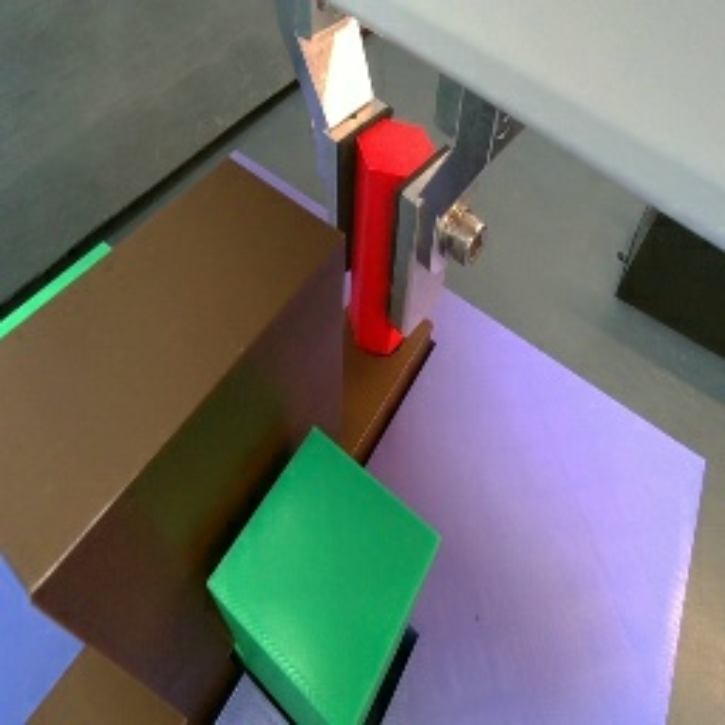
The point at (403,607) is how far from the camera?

2.9 in

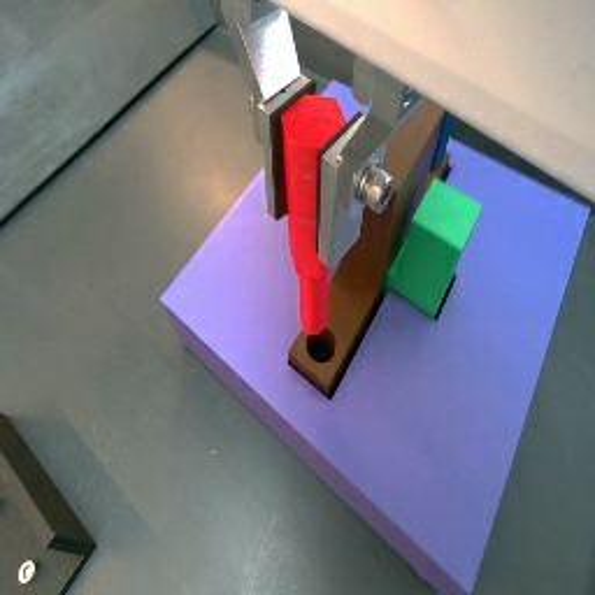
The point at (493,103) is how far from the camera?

2.6 in

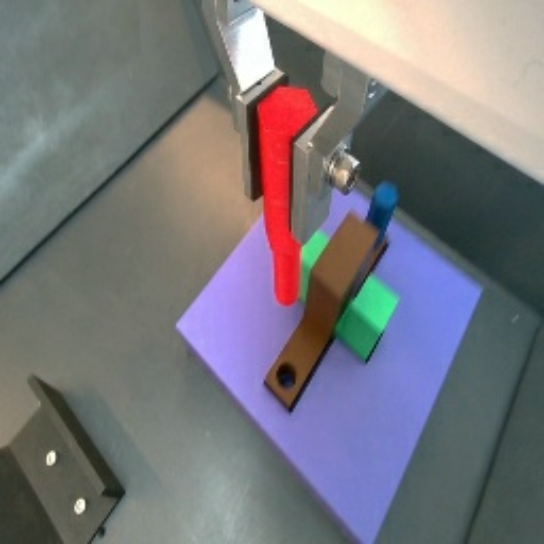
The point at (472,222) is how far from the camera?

15.6 in

